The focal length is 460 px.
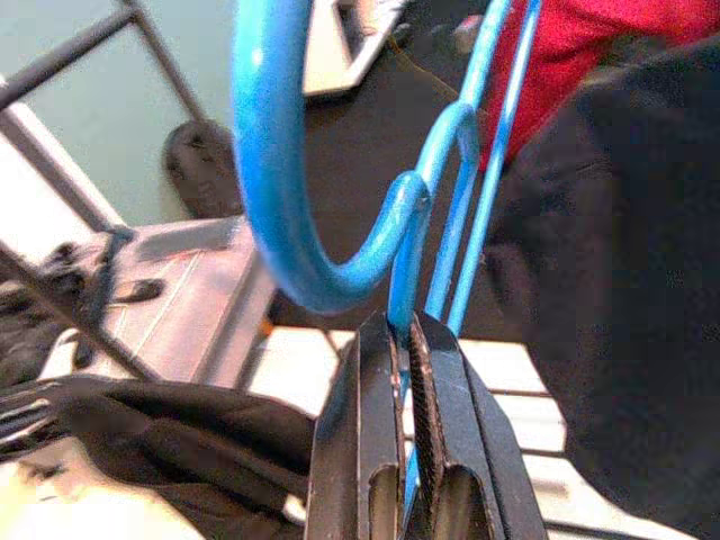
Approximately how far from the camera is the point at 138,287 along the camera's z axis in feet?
3.070

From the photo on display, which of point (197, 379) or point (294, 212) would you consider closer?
point (294, 212)

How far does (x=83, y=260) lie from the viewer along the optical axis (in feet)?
3.482

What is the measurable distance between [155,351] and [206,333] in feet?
0.314

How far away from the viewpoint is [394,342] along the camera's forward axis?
92mm

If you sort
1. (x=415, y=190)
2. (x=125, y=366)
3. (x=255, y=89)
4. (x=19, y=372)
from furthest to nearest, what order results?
1. (x=19, y=372)
2. (x=125, y=366)
3. (x=415, y=190)
4. (x=255, y=89)

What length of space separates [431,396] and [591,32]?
1.228 metres

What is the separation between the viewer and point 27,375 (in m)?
0.845

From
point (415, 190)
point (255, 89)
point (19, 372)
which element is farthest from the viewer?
point (19, 372)

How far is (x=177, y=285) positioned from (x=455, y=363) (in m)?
0.960

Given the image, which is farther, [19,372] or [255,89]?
[19,372]

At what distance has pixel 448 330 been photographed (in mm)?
96

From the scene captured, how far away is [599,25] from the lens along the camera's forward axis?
3.383ft

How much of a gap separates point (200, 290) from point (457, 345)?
0.920 meters

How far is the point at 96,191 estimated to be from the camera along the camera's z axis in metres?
1.218

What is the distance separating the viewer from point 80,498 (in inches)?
41.68

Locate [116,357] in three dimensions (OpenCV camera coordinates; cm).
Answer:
(-24.1, 9.1, 45.0)

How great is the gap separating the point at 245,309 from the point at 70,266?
1.247 ft

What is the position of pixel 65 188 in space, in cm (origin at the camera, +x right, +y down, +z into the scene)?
(-74.3, -19.4, 114.7)

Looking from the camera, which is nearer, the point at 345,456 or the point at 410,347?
the point at 345,456

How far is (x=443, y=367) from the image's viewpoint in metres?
0.084

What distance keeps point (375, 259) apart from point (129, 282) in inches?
39.83

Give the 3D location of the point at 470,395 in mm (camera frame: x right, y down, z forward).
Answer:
(19, 23, 79)
